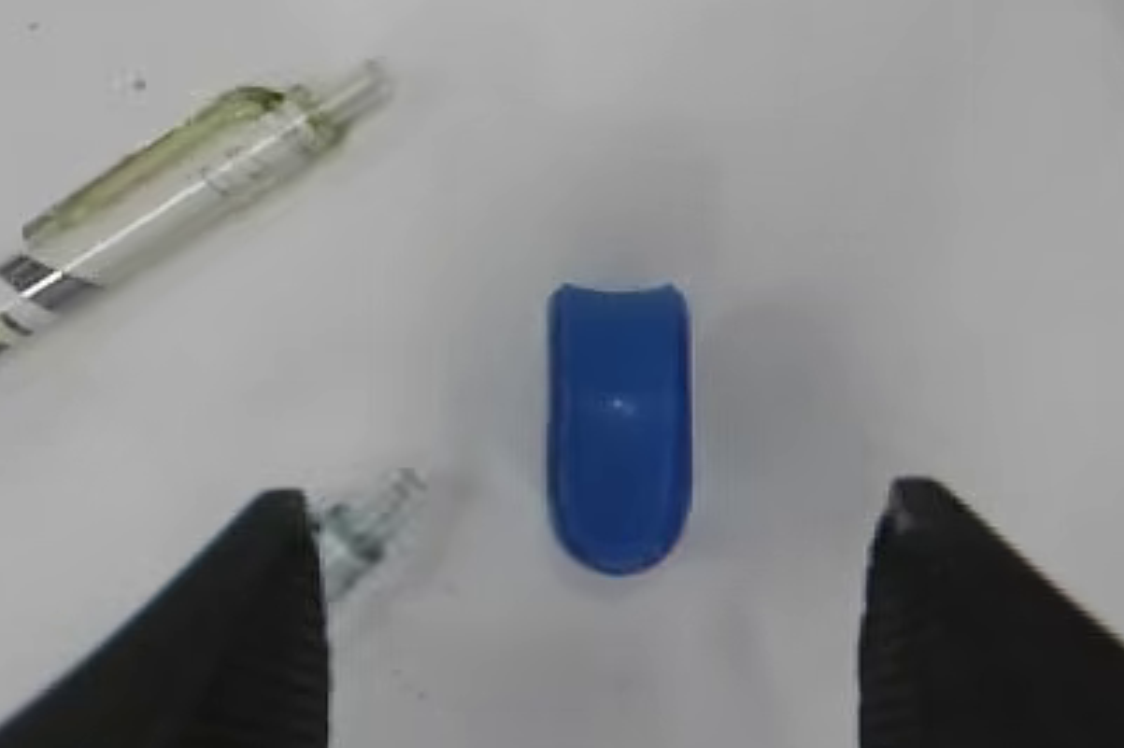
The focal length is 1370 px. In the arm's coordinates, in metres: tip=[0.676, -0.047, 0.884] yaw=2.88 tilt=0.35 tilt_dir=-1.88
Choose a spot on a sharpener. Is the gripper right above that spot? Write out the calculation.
Sharpener: at (623, 416)
Where the gripper would land: (570, 390)
Error right in the image ≈ 0.007 m
Error up in the image ≈ -0.003 m
Image right, in the arm's axes = (cos(yaw), sin(yaw)) = (cos(2.88), sin(2.88)) = (-0.966, 0.259)
Image up, in the arm's axes = (-sin(yaw), cos(yaw)) = (-0.259, -0.966)
Move = error right × image right + error up × image up = 0.007 × (-0.966, 0.259) + (-0.003) × (-0.259, -0.966) = (-0.006, 0.005) m
Goal = tip + move = (0.676, -0.047) + (-0.006, 0.005) = (0.670, -0.042) m
Distance to move = √((-0.006)² + 0.005²) = 0.008 m
Lined up (within 0.02 m)? 0.008 < 0.02, so yes
